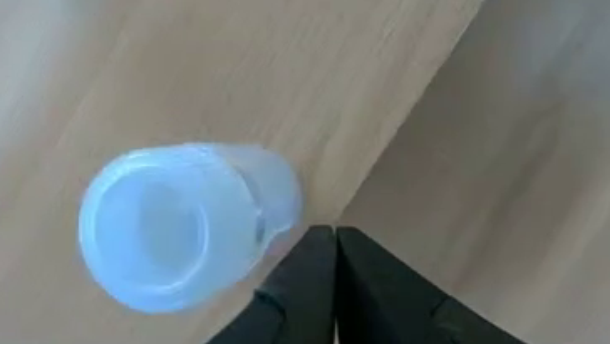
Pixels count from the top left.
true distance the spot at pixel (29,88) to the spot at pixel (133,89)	4 centimeters.
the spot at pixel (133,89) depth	16 centimeters.
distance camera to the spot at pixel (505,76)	18 centimeters.
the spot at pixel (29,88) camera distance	17 centimeters.
